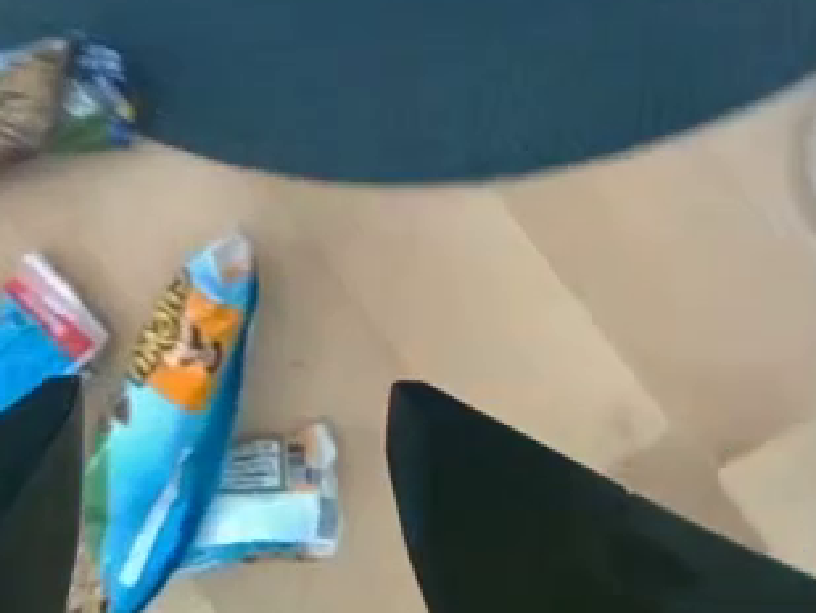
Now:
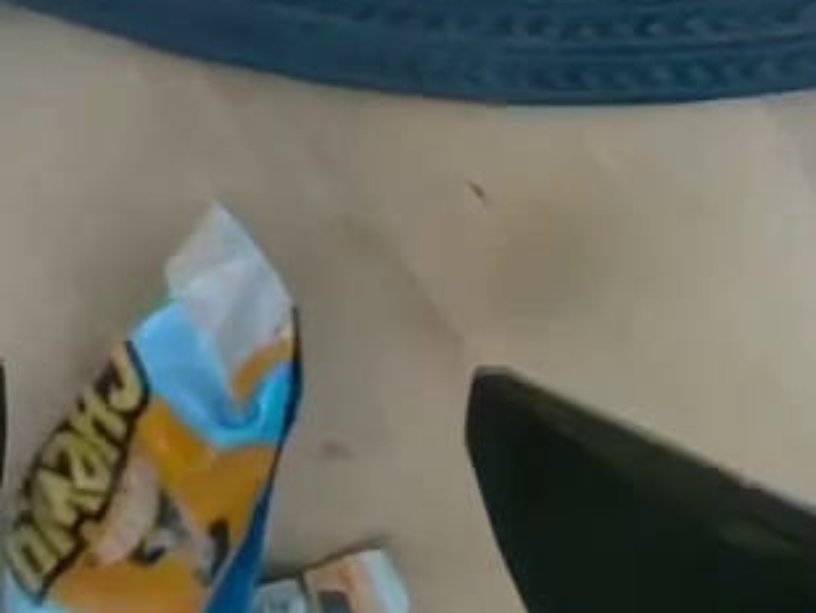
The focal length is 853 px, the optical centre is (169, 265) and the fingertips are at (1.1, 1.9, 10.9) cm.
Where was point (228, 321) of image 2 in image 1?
[221, 253]
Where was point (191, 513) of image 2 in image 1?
[205, 339]
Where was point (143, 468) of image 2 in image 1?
[187, 320]
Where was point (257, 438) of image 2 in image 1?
[233, 302]
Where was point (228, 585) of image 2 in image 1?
[223, 375]
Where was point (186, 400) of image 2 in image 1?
[204, 287]
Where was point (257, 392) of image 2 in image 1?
[232, 284]
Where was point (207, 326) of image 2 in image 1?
[216, 259]
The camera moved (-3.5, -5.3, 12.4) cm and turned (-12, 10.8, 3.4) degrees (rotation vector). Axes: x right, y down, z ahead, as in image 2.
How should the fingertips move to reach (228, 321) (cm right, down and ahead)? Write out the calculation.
Match in image 1: (221, 253)
Lens distortion: small
Corrected for the turn = (221, 253) rotated by (12, -10.8, -3.4) degrees = (52, 72)
Shift in y = 72 - 321 = -249 px
Pixels from centre = 72 - 265 = -193 px
Depth = (focal length * move down - pixels from centre * move ahead) / shift = (853 * (-5.3) - (-193) * 12.4) / (-249) = (-4520.9 - (-2393.2)) / (-249) = -2127.7 / (-249) = 8.5 cm
Right of the camera = (x - centre x) * depth / focal length = (228 - 169) * 8.5 / 853 = 0.6 cm
Down from the camera = (y - centre y) * depth / focal length = (321 - 265) * 8.5 / 853 = 0.6 cm
From the fingertips = (right, down, depth) - fingertips = (0.6, 0.6, 8.5) - (1.1, 1.9, 10.9) = (-0.5, -1.3, -2.4) cm
Between the fingers? no
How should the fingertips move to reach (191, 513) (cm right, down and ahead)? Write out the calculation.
Match in image 1: (205, 339)
Lens distortion: small
Corrected for the turn = (205, 339) rotated by (12, -10.8, -3.4) degrees = (42, 162)
Shift in y = 162 - 513 = -351 px
Pixels from centre = 162 - 265 = -103 px
Depth = (focal length * move down - pixels from centre * move ahead) / shift = (853 * (-5.3) - (-103) * 12.4) / (-351) = (-4520.9 - (-1277.2)) / (-351) = -3243.7 / (-351) = 9.2 cm
Right of the camera = (x - centre x) * depth / focal length = (191 - 169) * 9.2 / 853 = 0.2 cm
Down from the camera = (y - centre y) * depth / focal length = (513 - 265) * 9.2 / 853 = 2.7 cm
From the fingertips = (right, down, depth) - fingertips = (0.2, 2.7, 9.2) - (1.1, 1.9, 10.9) = (-0.9, 0.8, -1.7) cm
Between the fingers? yes
